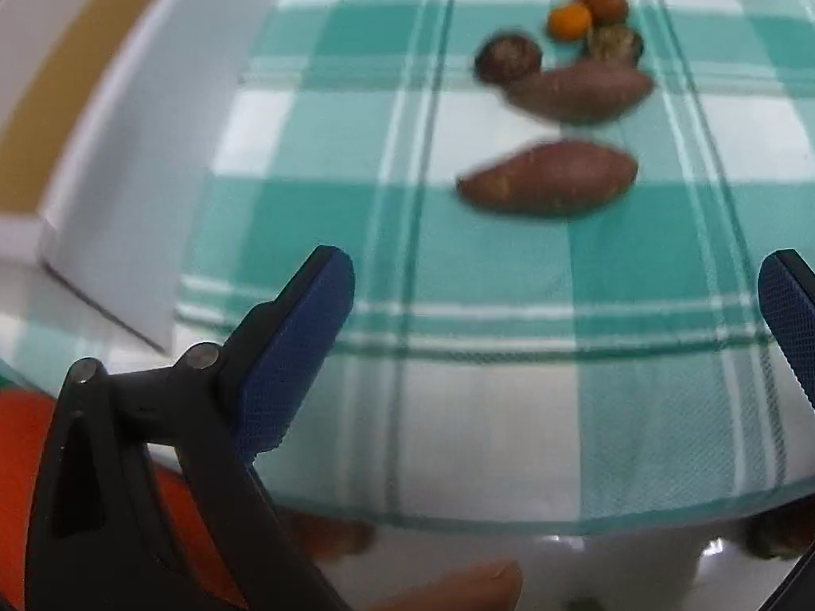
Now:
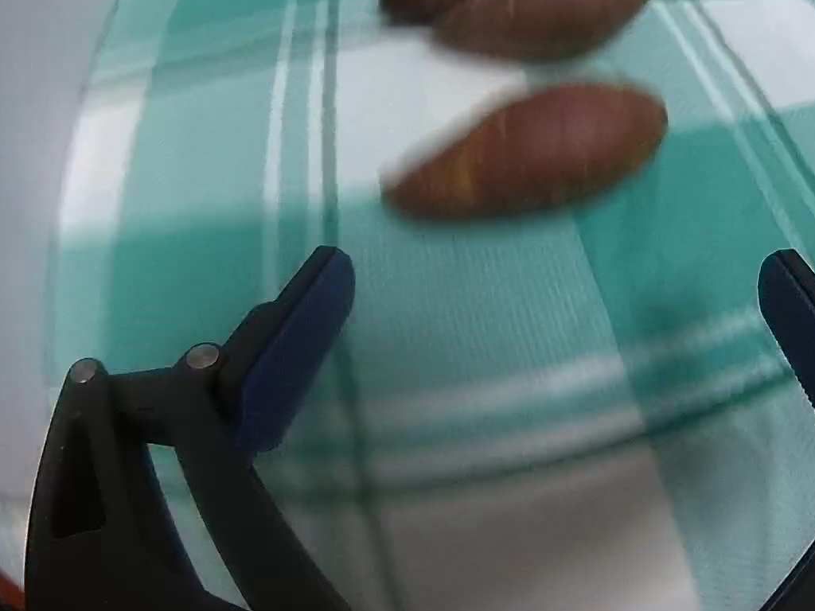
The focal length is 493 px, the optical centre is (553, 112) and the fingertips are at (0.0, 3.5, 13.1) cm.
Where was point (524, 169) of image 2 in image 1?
[540, 187]
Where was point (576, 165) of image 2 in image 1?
[569, 191]
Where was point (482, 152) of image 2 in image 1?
[518, 172]
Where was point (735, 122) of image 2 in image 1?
[693, 184]
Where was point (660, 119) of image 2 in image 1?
[630, 174]
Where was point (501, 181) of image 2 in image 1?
[525, 192]
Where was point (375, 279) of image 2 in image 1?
[437, 233]
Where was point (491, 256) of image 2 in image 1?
[512, 234]
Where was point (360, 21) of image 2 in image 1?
[459, 75]
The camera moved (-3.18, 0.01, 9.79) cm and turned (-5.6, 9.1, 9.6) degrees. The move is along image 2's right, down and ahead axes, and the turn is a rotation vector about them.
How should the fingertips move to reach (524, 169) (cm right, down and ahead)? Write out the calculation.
Same point in image 1: (540, 187)
Lens distortion: small
Without the rotation = (540, 187) rotated by (5.6, -9.1, -9.6) degrees = (470, 147)
Disparity in x = 470 − 524 = -54 px
Pixels from centre = 470 − 553 = -83 px
Depth = (focal length × move right − pixels from centre × move ahead) ÷ disparity = (493 × (-3.18) − (-83) × 9.79) ÷ (-54) = (-1567.74 − (-812.57)) ÷ (-54) = -755.17 ÷ (-54) = 14.0 cm
Right of the camera = (x − centre x) × depth ÷ focal length = (524 − 553) × 14.0 ÷ 493 = -0.8 cm
Down from the camera = (y − centre y) × depth ÷ focal length = (169 − 112) × 14.0 ÷ 493 = 1.6 cm
Offset = (right, down, depth) − fingertips = (-0.8, 1.6, 14.0) − (0.0, 3.5, 13.1) = (-0.8, -1.9, 0.9) cm
If I closed now, would that point be between the fingertips? maybe
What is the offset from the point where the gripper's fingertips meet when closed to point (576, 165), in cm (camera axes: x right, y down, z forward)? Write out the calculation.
Same point in image 1: (569, 191)
Lens distortion: small
Without the rotation = (569, 191) rotated by (5.6, -9.1, -9.6) degrees = (500, 145)
Disparity in x = 500 − 576 = -76 px
Pixels from centre = 500 − 553 = -53 px
Depth = (focal length × move right − pixels from centre × move ahead) ÷ disparity = (493 × (-3.18) − (-53) × 9.79) ÷ (-76) = (-1567.74 − (-518.87)) ÷ (-76) = -1048.87 ÷ (-76) = 13.8 cm
Right of the camera = (x − centre x) × depth ÷ focal length = (576 − 553) × 13.8 ÷ 493 = 0.6 cm
Down from the camera = (y − centre y) × depth ÷ focal length = (165 − 112) × 13.8 ÷ 493 = 1.5 cm
Offset = (right, down, depth) − fingertips = (0.6, 1.5, 13.8) − (0.0, 3.5, 13.1) = (0.6, -2.0, 0.7) cm
If I closed now, would that point be between the fingertips? maybe
